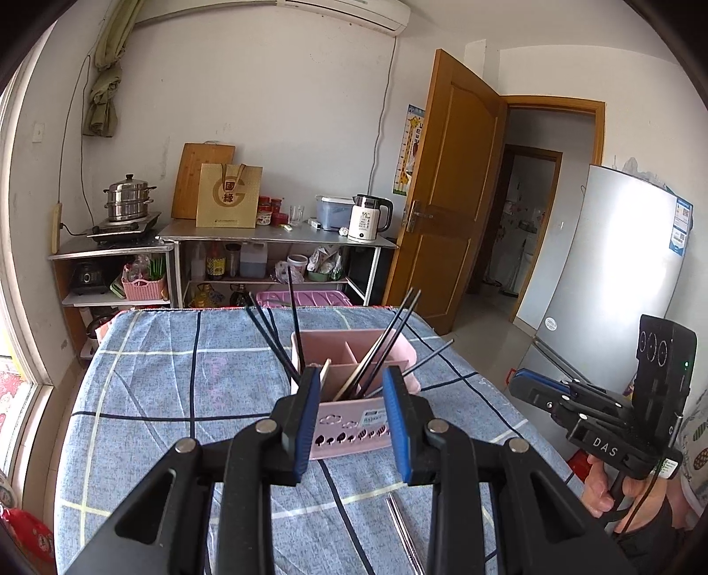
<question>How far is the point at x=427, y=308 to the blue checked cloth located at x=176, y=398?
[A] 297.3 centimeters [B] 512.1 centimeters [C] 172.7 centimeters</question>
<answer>C</answer>
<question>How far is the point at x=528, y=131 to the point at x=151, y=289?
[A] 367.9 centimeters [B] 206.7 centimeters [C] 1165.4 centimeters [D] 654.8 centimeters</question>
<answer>A</answer>
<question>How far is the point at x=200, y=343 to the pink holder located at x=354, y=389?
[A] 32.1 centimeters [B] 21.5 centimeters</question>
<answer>A</answer>
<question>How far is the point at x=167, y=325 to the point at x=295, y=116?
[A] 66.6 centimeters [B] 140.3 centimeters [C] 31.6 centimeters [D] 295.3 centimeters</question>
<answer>B</answer>
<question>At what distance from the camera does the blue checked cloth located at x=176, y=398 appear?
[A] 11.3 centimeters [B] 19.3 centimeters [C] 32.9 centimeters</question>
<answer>C</answer>
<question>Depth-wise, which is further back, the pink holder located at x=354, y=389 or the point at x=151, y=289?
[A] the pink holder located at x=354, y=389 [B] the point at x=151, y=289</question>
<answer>B</answer>
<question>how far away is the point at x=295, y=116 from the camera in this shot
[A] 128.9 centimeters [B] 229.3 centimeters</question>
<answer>A</answer>
